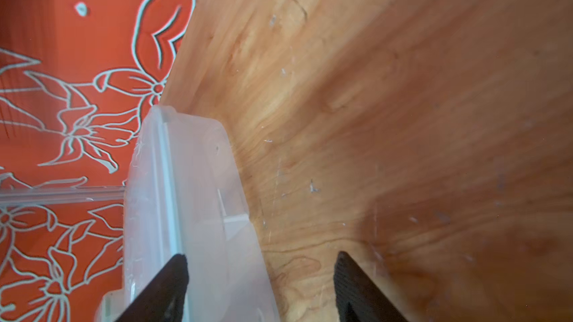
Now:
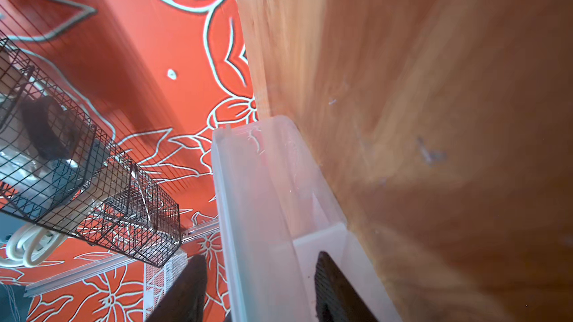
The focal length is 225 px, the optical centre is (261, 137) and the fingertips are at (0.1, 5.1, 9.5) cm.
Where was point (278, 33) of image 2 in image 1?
[240, 72]
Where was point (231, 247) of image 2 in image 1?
[171, 211]
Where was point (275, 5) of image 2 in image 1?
[248, 54]
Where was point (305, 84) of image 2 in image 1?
[250, 118]
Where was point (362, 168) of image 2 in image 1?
[272, 184]
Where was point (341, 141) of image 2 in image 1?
[262, 164]
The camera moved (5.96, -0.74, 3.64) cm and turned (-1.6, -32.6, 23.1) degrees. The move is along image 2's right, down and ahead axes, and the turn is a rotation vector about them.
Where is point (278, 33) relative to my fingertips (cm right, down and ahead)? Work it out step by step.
Same point in image 1: (240, 72)
Lens distortion: small
Corrected for the turn = (240, 72) rotated by (1.6, 32.6, -23.1) degrees = (344, 47)
Disparity in x = 344 - 278 = 66 px
Pixels from centre = 344 - 261 = 83 px
Depth = (focal length * move right - pixels from centre * move ahead) / disparity = (225 * 5.96 - 83 * 3.64) / 66 = (1341 - 302.12) / 66 = 1038.88 / 66 = 15.7 cm
Right of the camera ~ 1.2 cm
Down from the camera ~ -6.7 cm
Offset = (right, down, depth) - fingertips = (1.2, -6.7, 15.7) - (0.1, 5.1, 9.5) = (1.1, -11.8, 6.2) cm
Is that point where the fingertips would close? no
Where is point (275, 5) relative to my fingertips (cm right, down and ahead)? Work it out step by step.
Same point in image 1: (248, 54)
Lens distortion: small
Corrected for the turn = (248, 54) rotated by (1.6, 32.6, -23.1) degrees = (344, 24)
Disparity in x = 344 - 275 = 69 px
Pixels from centre = 344 - 261 = 83 px
Depth = (focal length * move right - pixels from centre * move ahead) / disparity = (225 * 5.96 - 83 * 3.64) / 69 = (1341 - 302.12) / 69 = 1038.88 / 69 = 15.1 cm
Right of the camera ~ 0.9 cm
Down from the camera ~ -8.2 cm
Offset = (right, down, depth) - fingertips = (0.9, -8.2, 15.1) - (0.1, 5.1, 9.5) = (0.8, -13.3, 5.6) cm
Is that point where the fingertips would close? no
